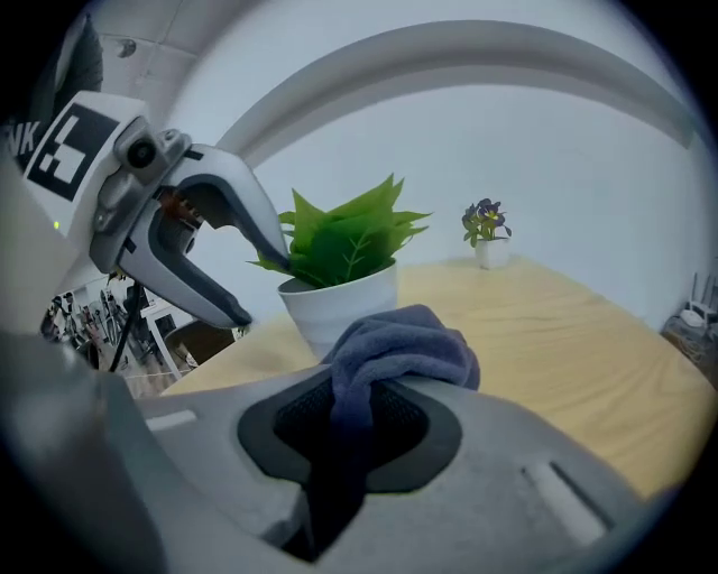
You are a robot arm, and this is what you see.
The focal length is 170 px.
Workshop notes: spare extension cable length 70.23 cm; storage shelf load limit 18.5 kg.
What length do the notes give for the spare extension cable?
70.23 cm
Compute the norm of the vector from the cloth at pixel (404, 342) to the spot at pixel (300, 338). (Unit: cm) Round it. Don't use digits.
twenty centimetres
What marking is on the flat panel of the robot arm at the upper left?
It has a black square with a blocky white pattern inside it.
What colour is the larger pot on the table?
White
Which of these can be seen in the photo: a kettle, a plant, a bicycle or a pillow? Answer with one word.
Plant
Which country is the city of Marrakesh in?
Marrakesh is in Morocco.
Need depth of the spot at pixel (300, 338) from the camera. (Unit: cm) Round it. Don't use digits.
twenty-five centimetres
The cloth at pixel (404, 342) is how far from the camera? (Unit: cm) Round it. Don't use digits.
nine centimetres
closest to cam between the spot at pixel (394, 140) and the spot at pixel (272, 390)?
the spot at pixel (272, 390)
